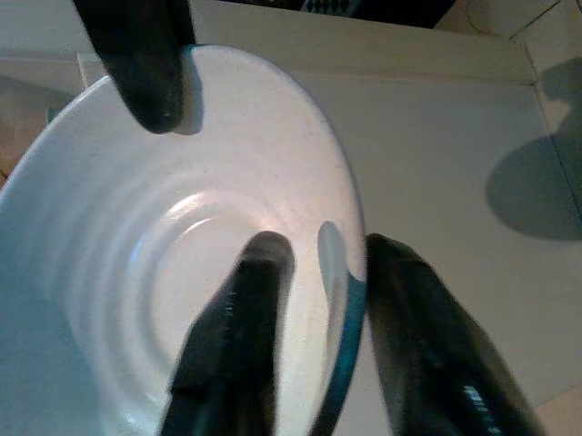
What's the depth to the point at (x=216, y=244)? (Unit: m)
0.154 metres

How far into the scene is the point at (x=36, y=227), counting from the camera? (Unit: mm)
160 millimetres

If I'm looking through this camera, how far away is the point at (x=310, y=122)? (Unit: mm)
99 millimetres

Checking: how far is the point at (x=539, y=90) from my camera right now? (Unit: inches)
29.8 inches

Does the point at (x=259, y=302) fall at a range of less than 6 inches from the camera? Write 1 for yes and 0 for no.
1

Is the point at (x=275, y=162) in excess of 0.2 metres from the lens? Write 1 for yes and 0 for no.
0

